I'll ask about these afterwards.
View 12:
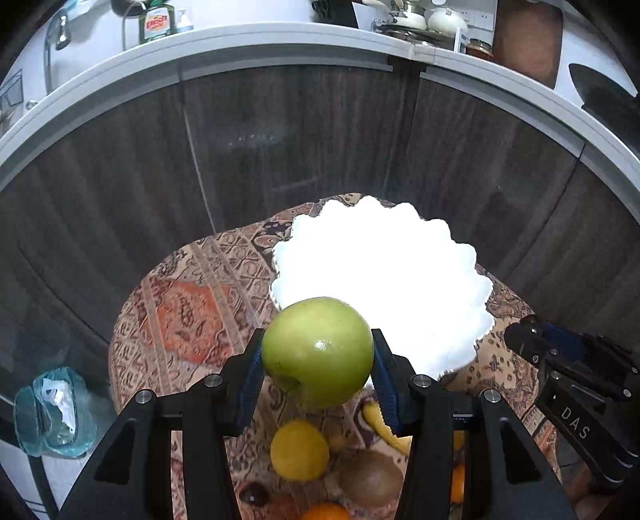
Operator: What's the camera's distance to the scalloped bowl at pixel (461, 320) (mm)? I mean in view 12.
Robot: 280
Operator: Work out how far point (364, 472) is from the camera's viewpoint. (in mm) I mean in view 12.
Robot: 159
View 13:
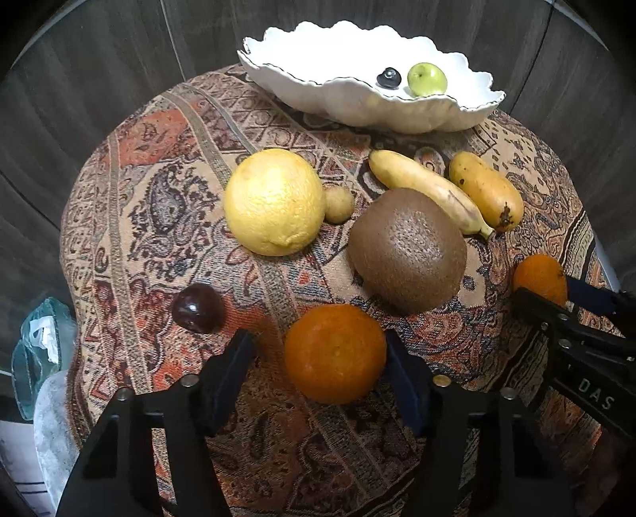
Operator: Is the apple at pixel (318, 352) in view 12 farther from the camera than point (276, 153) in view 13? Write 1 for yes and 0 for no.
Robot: 0
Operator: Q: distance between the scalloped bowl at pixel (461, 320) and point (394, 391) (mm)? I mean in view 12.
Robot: 268
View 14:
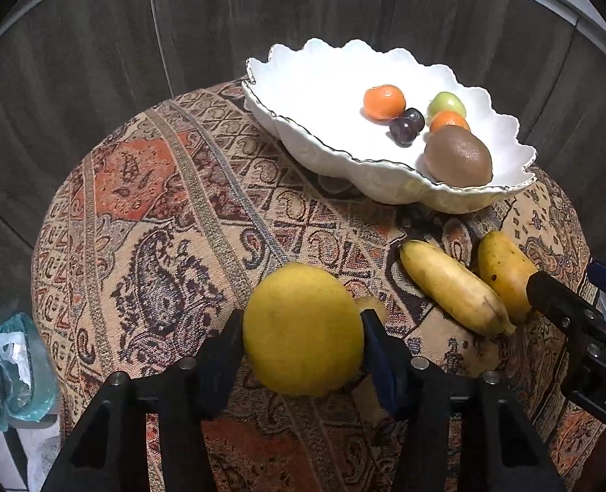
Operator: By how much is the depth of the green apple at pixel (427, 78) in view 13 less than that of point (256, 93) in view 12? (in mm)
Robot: 119
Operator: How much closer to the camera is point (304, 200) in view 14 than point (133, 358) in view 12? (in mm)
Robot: 60
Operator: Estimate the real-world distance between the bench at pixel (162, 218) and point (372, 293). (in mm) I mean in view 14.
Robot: 159
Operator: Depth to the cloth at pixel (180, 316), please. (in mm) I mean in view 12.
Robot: 296
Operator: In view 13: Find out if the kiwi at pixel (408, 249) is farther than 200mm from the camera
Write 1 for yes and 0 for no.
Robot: 0
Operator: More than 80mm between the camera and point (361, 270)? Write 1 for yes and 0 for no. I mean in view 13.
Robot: 1
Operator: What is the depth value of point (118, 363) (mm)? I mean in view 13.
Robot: 111
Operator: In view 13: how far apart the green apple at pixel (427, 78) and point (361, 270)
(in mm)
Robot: 239
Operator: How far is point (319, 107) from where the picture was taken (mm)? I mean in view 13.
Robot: 161
